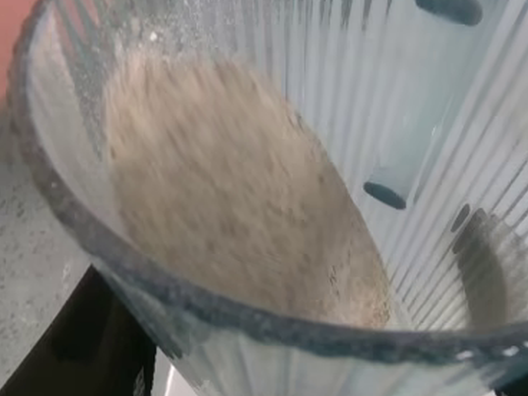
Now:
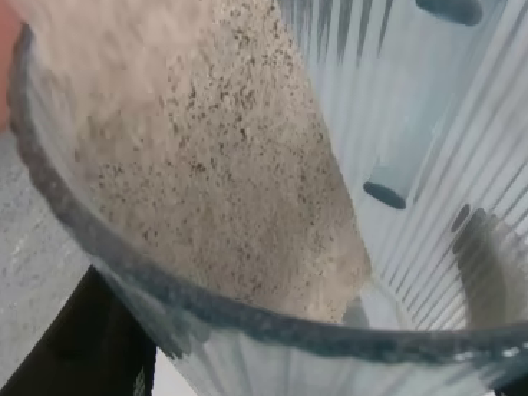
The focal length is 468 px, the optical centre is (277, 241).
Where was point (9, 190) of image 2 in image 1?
[41, 217]
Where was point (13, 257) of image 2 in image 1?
[63, 282]
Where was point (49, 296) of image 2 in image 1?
hidden
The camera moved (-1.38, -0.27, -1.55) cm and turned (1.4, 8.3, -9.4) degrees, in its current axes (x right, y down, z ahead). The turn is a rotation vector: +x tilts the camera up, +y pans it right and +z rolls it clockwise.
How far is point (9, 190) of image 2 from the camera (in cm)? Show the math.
In image 1: (41, 217)
Lens distortion: small
Corrected for the turn = (41, 217) rotated by (-1.4, -8.3, 9.4) degrees = (-43, 179)
Shift in x = -43 − 9 = -52 px
Pixels from centre = -43 − 277 = -320 px
Depth = (focal length × move right − pixels from centre × move ahead) / shift = (468 × (-1.38) − (-320) × (-1.55)) / (-52) = (-645.84 − 496) / (-52) = -1141.84 / (-52) = 22.0 cm
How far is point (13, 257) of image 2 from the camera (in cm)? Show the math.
In image 1: (63, 282)
Lens distortion: small
Corrected for the turn = (63, 282) rotated by (-1.4, -8.3, 9.4) degrees = (-31, 253)
Shift in x = -31 − 13 = -44 px
Pixels from centre = -31 − 277 = -308 px
Depth = (focal length × move right − pixels from centre × move ahead) / shift = (468 × (-1.38) − (-308) × (-1.55)) / (-44) = (-645.84 − 477.4) / (-44) = -1123.24 / (-44) = 25.5 cm
